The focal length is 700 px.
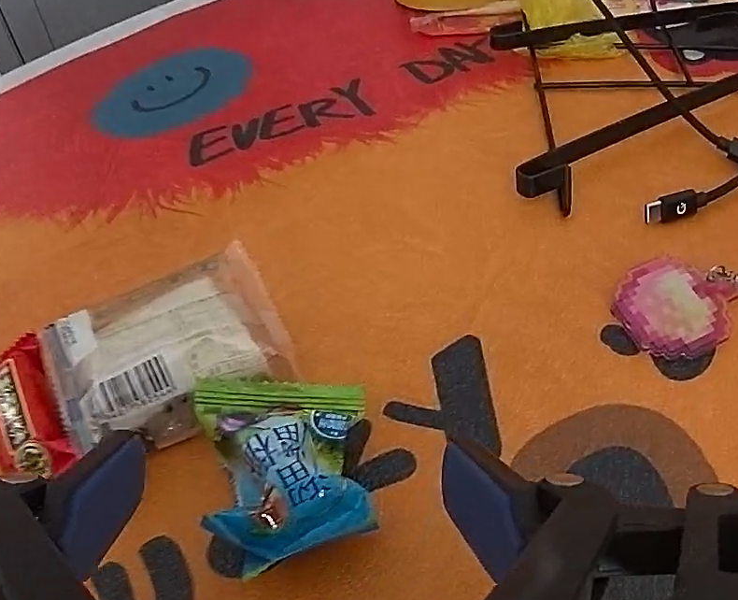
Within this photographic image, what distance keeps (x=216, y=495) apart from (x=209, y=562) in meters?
0.021

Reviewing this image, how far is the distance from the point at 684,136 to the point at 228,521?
0.243m

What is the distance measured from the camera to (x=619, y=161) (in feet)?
0.902

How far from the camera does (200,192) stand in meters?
0.299

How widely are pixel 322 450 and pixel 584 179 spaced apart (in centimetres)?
15.9

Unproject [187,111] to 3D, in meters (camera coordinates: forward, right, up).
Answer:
(0.350, -0.095, 0.099)

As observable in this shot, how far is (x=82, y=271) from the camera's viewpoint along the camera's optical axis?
27.6cm

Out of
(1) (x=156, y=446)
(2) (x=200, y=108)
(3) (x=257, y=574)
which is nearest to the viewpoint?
(3) (x=257, y=574)

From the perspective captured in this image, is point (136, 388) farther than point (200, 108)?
No

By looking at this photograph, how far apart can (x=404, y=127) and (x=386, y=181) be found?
0.039 meters

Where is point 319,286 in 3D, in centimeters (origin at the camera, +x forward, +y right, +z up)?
(25.1, -1.8, 0.5)

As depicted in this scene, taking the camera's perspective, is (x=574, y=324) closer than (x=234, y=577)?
No

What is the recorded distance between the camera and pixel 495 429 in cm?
20.3

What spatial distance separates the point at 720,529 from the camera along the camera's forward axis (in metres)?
0.083

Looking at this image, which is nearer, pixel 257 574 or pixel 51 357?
pixel 257 574

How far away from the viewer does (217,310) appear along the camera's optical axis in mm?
214

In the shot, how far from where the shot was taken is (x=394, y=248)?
259 millimetres

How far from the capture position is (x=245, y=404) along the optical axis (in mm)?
190

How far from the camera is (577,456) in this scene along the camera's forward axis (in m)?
0.193

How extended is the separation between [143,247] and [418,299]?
4.72 inches

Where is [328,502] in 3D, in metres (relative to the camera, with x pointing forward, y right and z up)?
(0.173, -0.010, -0.052)

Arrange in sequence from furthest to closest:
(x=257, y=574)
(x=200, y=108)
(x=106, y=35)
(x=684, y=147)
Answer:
(x=106, y=35) > (x=200, y=108) > (x=684, y=147) > (x=257, y=574)

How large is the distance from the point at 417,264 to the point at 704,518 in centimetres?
17.7
